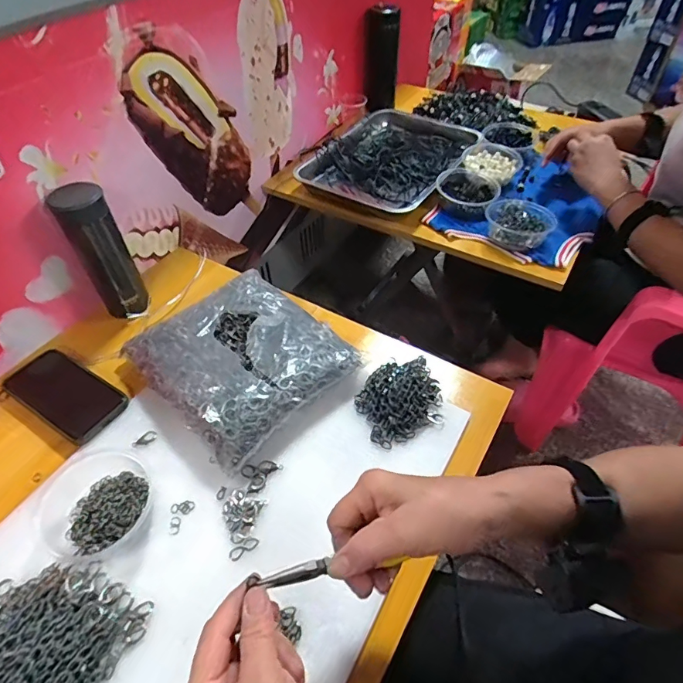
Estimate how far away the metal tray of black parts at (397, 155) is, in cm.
96.4
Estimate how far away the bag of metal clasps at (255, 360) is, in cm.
60.0
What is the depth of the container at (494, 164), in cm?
86.1
